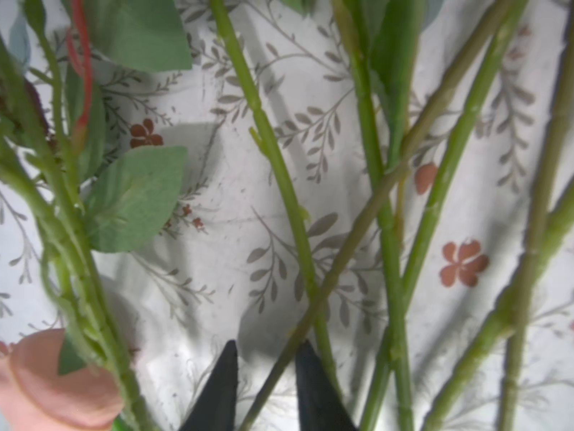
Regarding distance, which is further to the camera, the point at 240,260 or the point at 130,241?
the point at 240,260

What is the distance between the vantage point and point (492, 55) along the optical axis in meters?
0.082

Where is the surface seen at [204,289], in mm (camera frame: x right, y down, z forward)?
(-35, 29, 98)

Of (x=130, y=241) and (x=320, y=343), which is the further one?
(x=320, y=343)

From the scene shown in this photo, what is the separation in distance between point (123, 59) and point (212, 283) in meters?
0.084

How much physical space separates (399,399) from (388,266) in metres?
0.047

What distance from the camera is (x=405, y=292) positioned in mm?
91

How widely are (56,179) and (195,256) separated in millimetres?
51

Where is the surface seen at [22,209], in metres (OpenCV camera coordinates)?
(-0.122, -0.003, 0.100)

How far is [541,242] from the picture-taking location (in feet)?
0.285

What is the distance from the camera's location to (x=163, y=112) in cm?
9.2

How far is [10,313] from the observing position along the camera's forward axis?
106mm

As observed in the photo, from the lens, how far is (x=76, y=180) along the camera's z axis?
2.92 inches

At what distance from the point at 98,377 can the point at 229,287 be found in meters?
0.056

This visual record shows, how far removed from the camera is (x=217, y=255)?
0.316 ft

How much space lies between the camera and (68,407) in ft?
0.251

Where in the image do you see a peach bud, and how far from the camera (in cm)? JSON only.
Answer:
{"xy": [48, 381], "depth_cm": 7.7}
